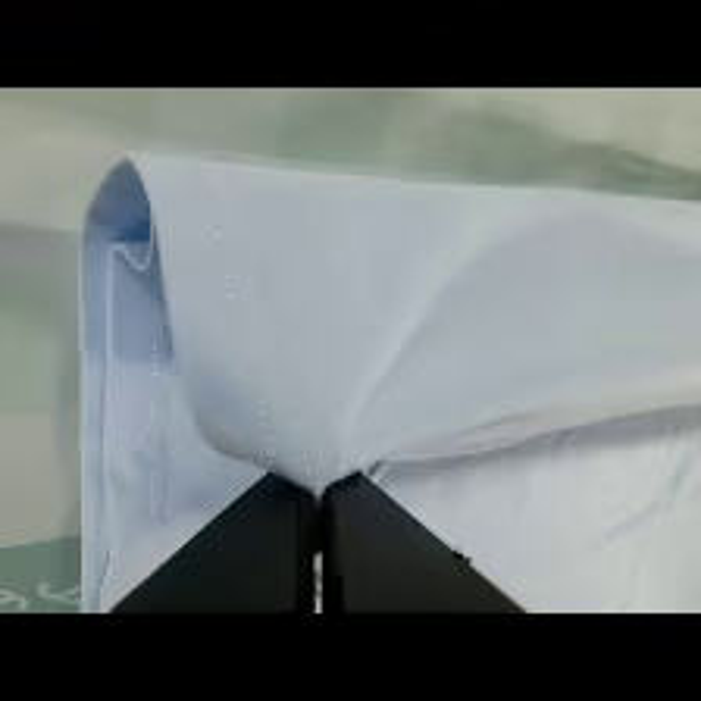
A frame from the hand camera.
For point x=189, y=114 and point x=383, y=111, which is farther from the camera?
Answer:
point x=383, y=111
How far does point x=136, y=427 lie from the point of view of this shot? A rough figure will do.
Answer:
~0.21 meters
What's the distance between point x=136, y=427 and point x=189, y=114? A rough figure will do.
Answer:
~0.09 meters
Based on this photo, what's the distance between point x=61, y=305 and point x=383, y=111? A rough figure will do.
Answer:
~0.12 meters
